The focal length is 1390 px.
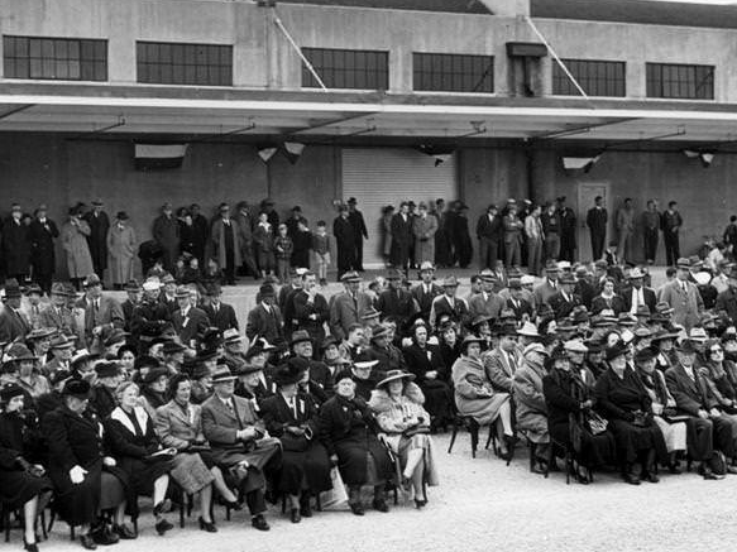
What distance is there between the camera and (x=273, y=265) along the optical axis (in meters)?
26.9

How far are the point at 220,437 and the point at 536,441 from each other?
408 cm

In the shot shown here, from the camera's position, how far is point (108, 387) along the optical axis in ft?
44.2

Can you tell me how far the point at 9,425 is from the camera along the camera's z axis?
488 inches

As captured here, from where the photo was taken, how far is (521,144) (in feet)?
106

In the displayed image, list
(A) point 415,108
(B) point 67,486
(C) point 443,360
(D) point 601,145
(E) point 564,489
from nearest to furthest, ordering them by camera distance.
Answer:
(B) point 67,486, (E) point 564,489, (C) point 443,360, (A) point 415,108, (D) point 601,145

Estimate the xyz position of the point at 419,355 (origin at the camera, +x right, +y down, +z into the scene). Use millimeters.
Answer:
(672, 1060, 18531)

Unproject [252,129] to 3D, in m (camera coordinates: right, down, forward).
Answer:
(-2.34, -2.95, 27.93)

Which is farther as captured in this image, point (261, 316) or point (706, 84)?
point (706, 84)

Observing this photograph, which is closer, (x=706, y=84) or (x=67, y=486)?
(x=67, y=486)

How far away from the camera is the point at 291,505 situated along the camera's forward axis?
13749mm

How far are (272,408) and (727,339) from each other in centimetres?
649

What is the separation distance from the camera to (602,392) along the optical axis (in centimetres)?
1546

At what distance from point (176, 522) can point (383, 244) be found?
1755cm

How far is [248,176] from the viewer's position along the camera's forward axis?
95.8 feet

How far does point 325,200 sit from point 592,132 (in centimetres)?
617

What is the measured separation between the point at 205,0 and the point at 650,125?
32.7 feet

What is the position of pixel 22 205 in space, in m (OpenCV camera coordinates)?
(-6.64, -1.36, 26.59)

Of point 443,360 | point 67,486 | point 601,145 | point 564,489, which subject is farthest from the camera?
point 601,145

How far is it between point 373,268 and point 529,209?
3615mm

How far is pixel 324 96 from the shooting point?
83.5 ft

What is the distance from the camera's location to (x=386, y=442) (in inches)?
559

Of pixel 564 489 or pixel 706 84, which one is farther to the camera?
pixel 706 84
